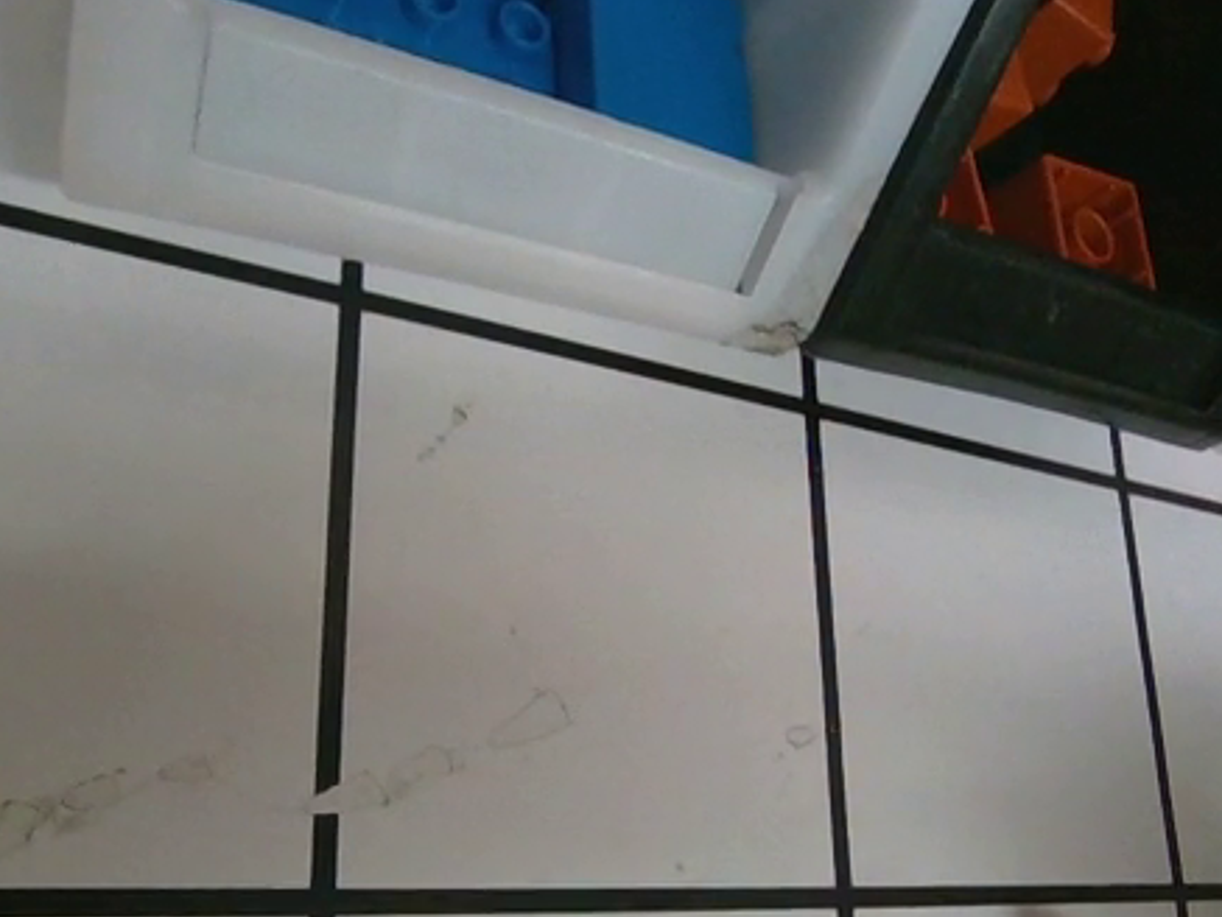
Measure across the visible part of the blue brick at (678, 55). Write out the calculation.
Real size ≈ 3.6 cm
Edges: (551, 13), (747, 79)
Apparent size = √((747 - 551)² + (79 - 13)²) = 207 px
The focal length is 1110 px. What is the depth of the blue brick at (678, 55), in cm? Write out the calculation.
Distance = focal length · real size / apparent size = 1110 · 3.6 / 207 = 19.3 cm
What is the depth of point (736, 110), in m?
0.19
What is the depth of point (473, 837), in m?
0.18
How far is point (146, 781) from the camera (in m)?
0.16
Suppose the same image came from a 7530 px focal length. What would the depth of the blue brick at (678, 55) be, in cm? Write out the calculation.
Distance = focal length · real size / apparent size = 7530 · 3.6 / 207 = 131.0 cm
